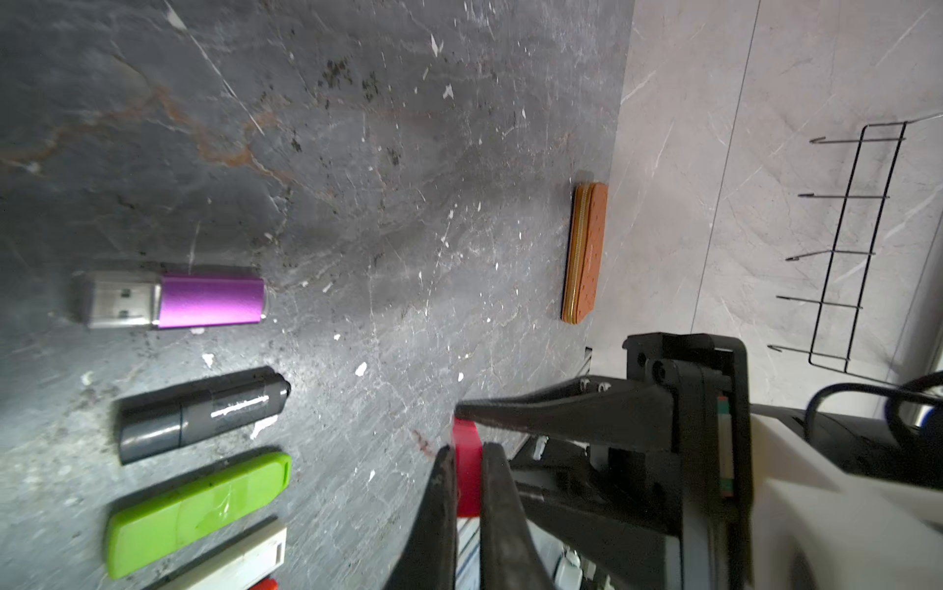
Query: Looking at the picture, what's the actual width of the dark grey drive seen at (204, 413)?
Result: Roughly 0.021 metres.
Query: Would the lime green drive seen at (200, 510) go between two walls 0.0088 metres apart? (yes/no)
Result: No.
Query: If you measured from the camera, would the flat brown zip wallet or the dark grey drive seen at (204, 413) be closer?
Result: The dark grey drive.
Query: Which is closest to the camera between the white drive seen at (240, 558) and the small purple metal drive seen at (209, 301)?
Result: The small purple metal drive.
